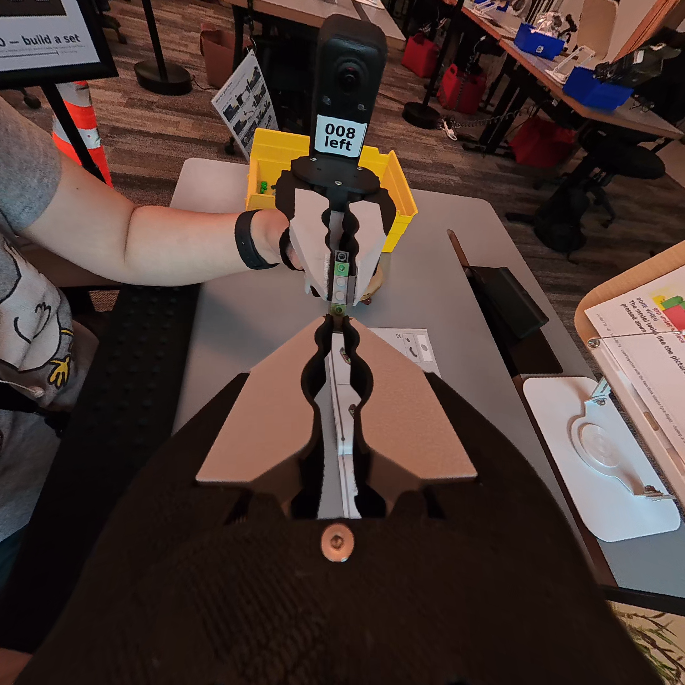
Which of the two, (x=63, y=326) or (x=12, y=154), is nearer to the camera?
(x=12, y=154)

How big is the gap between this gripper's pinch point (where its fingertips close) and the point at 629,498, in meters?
0.53

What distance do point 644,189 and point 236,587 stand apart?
4762 millimetres

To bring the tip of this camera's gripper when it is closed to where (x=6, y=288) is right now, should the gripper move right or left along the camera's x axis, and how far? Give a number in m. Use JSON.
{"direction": "left", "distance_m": 0.328}

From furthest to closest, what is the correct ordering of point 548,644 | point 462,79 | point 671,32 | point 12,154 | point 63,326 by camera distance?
point 462,79 → point 671,32 → point 63,326 → point 12,154 → point 548,644

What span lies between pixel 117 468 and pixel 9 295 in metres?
0.20

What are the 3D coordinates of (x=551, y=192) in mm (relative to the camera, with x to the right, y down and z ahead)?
(1891, -1353, 2598)

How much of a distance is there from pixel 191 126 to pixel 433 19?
385.9 cm

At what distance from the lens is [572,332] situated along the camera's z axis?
1655mm

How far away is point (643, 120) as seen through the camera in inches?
65.63

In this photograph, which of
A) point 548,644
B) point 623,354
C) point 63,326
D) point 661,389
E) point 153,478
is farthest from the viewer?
point 63,326

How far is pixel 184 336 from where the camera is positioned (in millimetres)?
384

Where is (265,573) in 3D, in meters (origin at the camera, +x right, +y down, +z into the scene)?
(-0.012, 0.037, 0.047)

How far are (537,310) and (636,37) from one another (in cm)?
344.5

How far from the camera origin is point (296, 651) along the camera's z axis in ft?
0.13

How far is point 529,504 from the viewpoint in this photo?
0.06m

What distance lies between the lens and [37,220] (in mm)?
291

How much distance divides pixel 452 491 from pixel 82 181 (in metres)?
0.44

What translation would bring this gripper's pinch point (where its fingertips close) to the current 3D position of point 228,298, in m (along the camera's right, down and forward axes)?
(-0.177, -0.055, 0.296)

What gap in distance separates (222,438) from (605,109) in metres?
2.56

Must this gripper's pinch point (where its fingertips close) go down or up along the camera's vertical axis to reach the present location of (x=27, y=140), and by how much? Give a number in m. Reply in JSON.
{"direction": "up", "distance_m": 0.175}

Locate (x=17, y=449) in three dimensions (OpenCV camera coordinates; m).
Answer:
(-0.335, 0.110, 0.296)

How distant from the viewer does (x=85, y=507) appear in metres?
0.27

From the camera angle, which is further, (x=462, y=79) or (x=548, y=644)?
(x=462, y=79)

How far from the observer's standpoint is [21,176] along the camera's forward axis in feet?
0.87

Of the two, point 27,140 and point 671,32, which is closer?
point 27,140

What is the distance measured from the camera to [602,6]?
154.4 centimetres
